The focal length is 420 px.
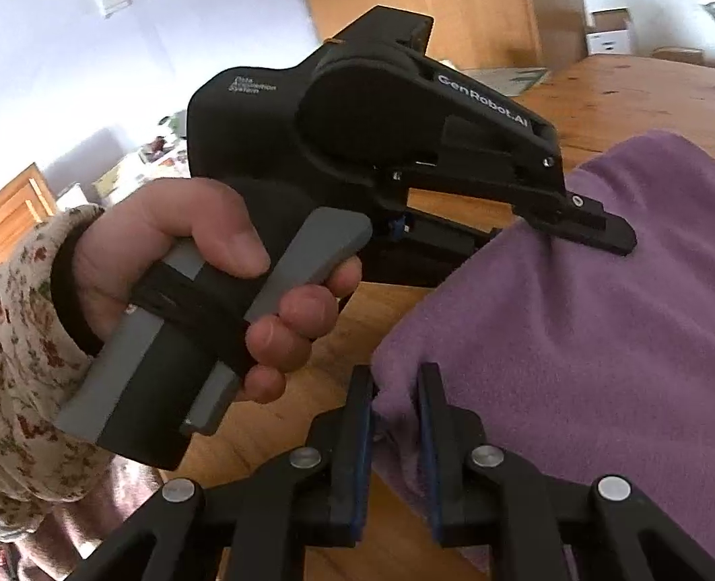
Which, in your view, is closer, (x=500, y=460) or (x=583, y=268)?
(x=500, y=460)

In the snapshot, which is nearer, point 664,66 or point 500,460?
point 500,460

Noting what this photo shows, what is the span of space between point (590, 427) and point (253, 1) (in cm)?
147.1

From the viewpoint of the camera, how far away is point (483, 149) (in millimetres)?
112

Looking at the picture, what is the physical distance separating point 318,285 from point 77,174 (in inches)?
46.67

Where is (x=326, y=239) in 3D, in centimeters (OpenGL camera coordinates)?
(-1.0, 1.5, -12.5)

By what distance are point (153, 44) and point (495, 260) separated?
49.63 inches

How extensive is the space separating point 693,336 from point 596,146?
23.4cm

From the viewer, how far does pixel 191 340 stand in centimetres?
11.3

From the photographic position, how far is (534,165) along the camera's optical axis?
11.0cm

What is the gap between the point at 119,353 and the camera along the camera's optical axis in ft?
0.35

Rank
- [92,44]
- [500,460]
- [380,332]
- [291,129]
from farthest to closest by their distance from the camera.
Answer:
[92,44] → [380,332] → [291,129] → [500,460]

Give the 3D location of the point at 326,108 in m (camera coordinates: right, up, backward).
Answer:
(-0.009, 0.048, -0.102)

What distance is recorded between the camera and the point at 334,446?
8.4cm

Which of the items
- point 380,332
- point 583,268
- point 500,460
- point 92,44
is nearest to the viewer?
point 500,460

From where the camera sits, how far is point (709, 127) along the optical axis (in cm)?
26.1

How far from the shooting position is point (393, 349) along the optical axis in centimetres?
12.9

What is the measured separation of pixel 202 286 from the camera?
0.12m

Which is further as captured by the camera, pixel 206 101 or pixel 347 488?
pixel 206 101

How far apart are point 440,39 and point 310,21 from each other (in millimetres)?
554

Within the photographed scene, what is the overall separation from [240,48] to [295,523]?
141.1cm

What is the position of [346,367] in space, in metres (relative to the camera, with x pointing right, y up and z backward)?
(-0.006, -0.039, -0.208)

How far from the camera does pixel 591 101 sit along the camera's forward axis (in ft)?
1.18
